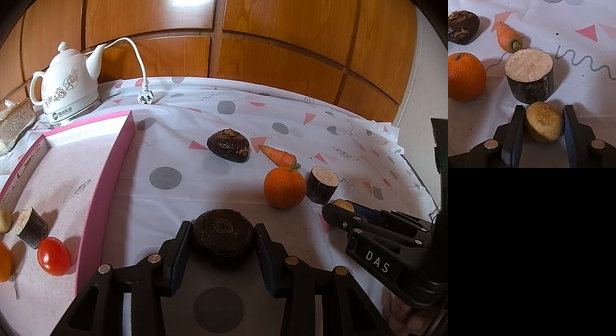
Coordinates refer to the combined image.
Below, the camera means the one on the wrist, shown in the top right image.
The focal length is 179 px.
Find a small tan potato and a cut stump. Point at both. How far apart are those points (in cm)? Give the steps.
Small tan potato: at (544, 122), depth ≈ 10.1 cm
Cut stump: at (530, 74), depth ≈ 11.9 cm
Gap across the image ≈ 2.9 cm
Depth gap = 11.9 - 10.1 = 1.8 cm
Distance = sqrt(gap across the image^2 + depth gap^2) = sqrt(2.9^2 + 1.8^2) = 3.4 cm
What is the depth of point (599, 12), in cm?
20.8
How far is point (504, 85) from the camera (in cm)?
14.5
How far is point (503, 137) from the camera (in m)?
0.085
